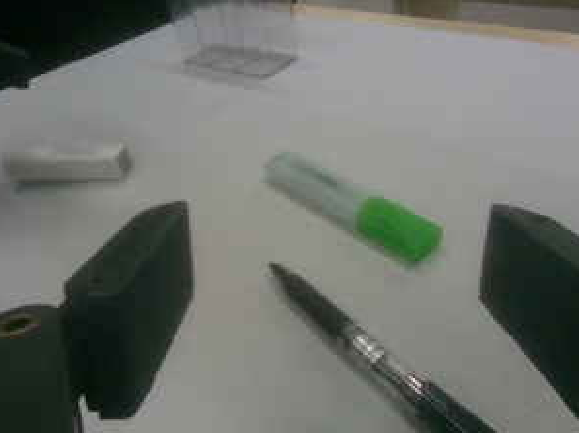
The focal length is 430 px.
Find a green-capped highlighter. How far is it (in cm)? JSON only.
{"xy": [379, 219], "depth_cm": 22.4}
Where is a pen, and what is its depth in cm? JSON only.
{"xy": [443, 414], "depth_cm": 14.8}
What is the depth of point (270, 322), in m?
0.199
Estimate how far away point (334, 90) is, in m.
0.378
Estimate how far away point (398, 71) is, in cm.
39.6
